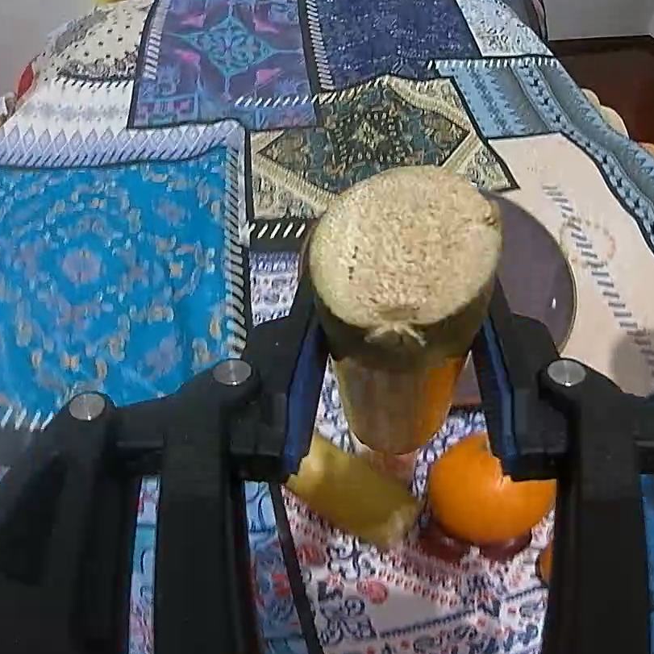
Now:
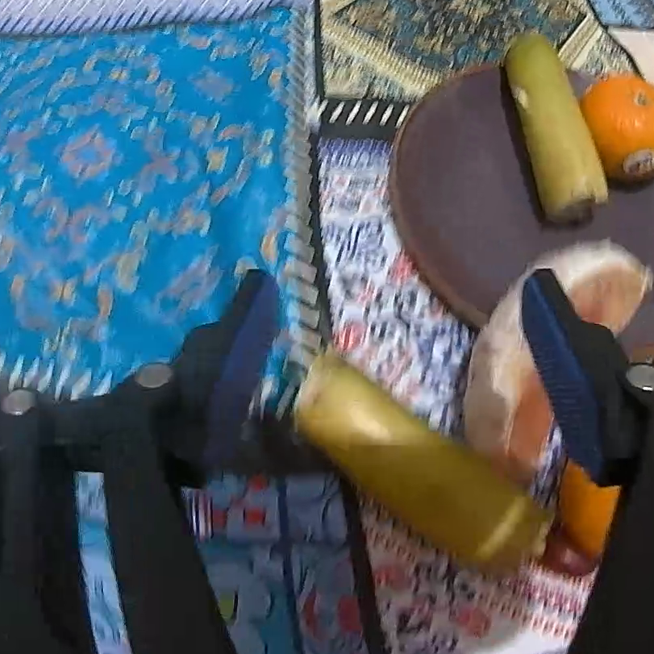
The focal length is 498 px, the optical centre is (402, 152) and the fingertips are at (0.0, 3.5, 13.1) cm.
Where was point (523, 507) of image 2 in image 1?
[410, 503]
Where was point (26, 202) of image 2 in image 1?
[39, 298]
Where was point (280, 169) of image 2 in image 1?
[221, 274]
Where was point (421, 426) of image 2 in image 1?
[332, 446]
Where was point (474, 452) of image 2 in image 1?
[370, 463]
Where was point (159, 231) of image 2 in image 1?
[137, 319]
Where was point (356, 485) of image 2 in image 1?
[284, 487]
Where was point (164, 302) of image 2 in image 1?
[143, 369]
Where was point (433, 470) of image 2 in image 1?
[352, 475]
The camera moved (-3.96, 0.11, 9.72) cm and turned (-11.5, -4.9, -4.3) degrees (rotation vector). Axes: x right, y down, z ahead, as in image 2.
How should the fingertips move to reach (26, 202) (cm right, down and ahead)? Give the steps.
Same point in image 1: (39, 298)
Lens distortion: too large to triangulate
Depth ≈ 19.2 cm
Right of the camera ≈ -18.5 cm
Down from the camera ≈ 2.4 cm
From the fingertips = (right, down, depth) - fingertips = (-18.5, 2.4, 19.2) - (0.0, 3.5, 13.1) = (-18.5, -1.1, 6.1) cm
Between the fingers? no
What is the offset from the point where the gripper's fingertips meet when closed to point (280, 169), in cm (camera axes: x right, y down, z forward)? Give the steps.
Same point in image 1: (221, 274)
Lens distortion: too large to triangulate
Depth ≈ 23.8 cm
Right of the camera ≈ -6.0 cm
Down from the camera ≈ 0.8 cm
From the fingertips = (right, down, depth) - fingertips = (-6.0, 0.8, 23.8) - (0.0, 3.5, 13.1) = (-6.0, -2.7, 10.7) cm
Between the fingers? no
